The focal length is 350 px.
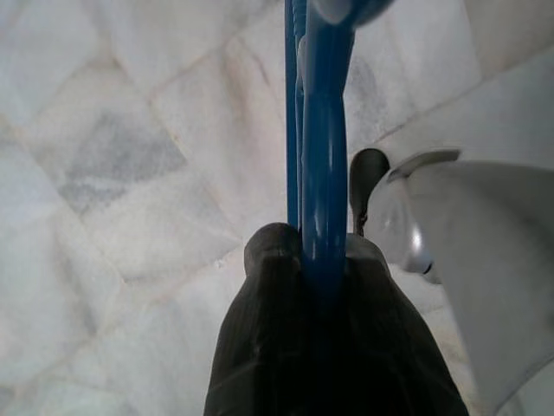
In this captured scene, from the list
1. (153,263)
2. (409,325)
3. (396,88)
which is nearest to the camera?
(409,325)

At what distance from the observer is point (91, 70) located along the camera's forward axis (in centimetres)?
63.8

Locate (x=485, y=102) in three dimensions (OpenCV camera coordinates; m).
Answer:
(0.333, -0.171, 0.572)

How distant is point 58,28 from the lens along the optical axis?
2.071 feet

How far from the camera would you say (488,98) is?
1.870ft

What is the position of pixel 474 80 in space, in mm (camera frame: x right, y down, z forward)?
(314, -207, 568)

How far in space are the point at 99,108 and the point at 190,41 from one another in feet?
0.69

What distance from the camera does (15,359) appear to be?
754 millimetres

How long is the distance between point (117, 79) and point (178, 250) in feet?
1.09

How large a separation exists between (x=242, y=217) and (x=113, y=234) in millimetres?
262

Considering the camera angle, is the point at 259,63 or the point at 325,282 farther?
the point at 259,63

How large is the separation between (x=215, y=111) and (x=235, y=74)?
0.07 metres

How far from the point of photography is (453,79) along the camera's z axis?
0.57 meters

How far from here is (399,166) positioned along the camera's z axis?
1.159 feet

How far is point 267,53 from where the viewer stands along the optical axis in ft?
1.96

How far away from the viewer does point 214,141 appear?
24.95 inches

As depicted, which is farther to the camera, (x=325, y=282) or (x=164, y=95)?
(x=164, y=95)

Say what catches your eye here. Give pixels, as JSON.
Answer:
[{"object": "blue hanger", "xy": [321, 130]}]
